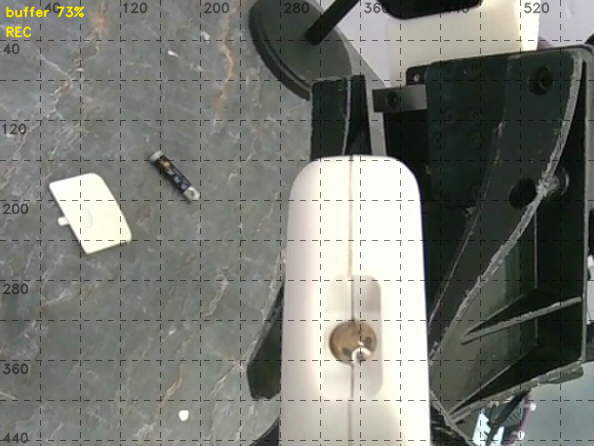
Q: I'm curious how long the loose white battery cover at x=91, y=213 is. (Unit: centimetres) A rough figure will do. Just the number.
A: 5
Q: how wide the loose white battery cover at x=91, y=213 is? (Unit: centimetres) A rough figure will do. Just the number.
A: 3
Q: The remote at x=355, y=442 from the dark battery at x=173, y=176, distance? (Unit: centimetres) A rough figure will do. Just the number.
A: 41
